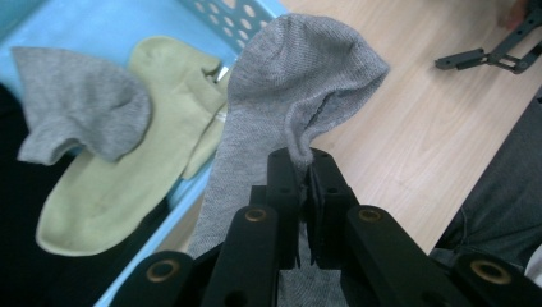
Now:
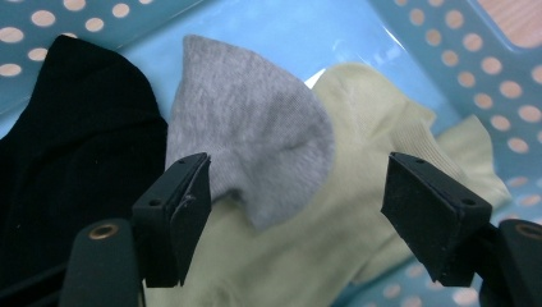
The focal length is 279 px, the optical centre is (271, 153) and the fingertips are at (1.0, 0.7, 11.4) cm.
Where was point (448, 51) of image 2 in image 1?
[210, 15]
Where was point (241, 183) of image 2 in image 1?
[76, 134]
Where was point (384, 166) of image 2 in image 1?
[186, 103]
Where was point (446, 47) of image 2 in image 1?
[208, 13]
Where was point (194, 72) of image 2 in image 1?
[25, 72]
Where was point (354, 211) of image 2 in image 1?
[174, 135]
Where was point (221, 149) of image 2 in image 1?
[59, 117]
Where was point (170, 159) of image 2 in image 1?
[32, 132]
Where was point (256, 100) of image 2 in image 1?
[73, 81]
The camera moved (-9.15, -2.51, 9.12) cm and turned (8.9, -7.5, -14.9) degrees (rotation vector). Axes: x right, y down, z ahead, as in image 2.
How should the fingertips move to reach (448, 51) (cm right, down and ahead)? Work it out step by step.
Same point in image 1: (210, 15)
Lens distortion: small
With the camera's turn undone = (210, 15) rotated by (-8.9, 7.5, 14.9) degrees = (279, 61)
Shift in x = 279 - 448 = -169 px
Pixels from centre = 279 - 271 = 8 px
Depth = (focal length * move right - pixels from centre * move ahead) / shift = (279 * (-9.15) - 8 * 9.12) / (-169) = (-2552.85 - 72.96) / (-169) = -2625.81 / (-169) = 15.5 cm
Right of the camera ≈ 10.0 cm
Down from the camera ≈ -5.7 cm
From the fingertips = (right, down, depth) - fingertips = (10.0, -5.7, 15.5) - (1.0, 0.7, 11.4) = (9.0, -6.4, 4.1) cm
Between the fingers? no
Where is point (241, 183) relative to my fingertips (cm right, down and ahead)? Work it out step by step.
Same point in image 1: (76, 134)
Lens distortion: small
With the camera's turn undone = (76, 134) rotated by (-8.9, 7.5, 14.9) degrees = (132, 136)
Shift in x = 132 - 241 = -109 px
Pixels from centre = 132 - 271 = -139 px
Depth = (focal length * move right - pixels from centre * move ahead) / shift = (279 * (-9.15) - (-139) * 9.12) / (-109) = (-2552.85 - (-1267.68)) / (-109) = -1285.17 / (-109) = 11.8 cm
Right of the camera = (x - centre x) * depth / focal length = (241 - 271) * 11.8 / 279 = -1.3 cm
Down from the camera = (y - centre y) * depth / focal length = (183 - 153) * 11.8 / 279 = 1.3 cm
From the fingertips = (right, down, depth) - fingertips = (-1.3, 1.3, 11.8) - (1.0, 0.7, 11.4) = (-2.3, 0.6, 0.4) cm
Between the fingers? maybe
